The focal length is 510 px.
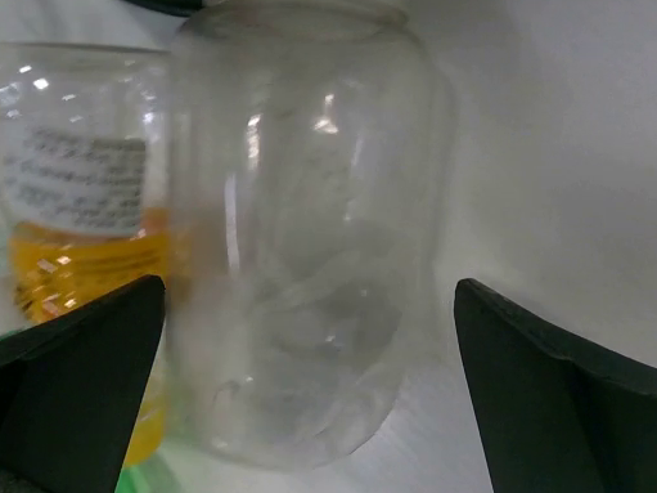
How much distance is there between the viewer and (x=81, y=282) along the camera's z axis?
0.151 meters

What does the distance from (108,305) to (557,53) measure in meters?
0.144

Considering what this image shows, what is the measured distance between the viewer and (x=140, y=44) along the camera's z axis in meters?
0.182

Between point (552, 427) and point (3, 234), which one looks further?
point (3, 234)

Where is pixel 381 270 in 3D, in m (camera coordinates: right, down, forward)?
(0.017, 0.008, 0.165)

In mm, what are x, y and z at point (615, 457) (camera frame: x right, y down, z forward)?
(37, 28, 67)

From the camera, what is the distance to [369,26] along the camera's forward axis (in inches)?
5.62

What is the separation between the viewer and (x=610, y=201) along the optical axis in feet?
0.506

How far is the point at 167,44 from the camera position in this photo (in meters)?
0.179

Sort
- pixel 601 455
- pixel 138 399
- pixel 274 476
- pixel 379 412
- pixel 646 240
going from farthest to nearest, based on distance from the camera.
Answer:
pixel 274 476 → pixel 379 412 → pixel 646 240 → pixel 138 399 → pixel 601 455

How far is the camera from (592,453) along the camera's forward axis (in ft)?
0.239

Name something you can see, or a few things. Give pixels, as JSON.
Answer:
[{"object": "clear bottle", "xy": [302, 241]}]

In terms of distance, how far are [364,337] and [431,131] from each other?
0.071m

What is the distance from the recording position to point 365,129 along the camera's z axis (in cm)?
15.4

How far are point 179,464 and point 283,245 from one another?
4.63 inches

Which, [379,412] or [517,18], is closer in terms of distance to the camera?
[517,18]

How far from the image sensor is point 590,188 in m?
0.155
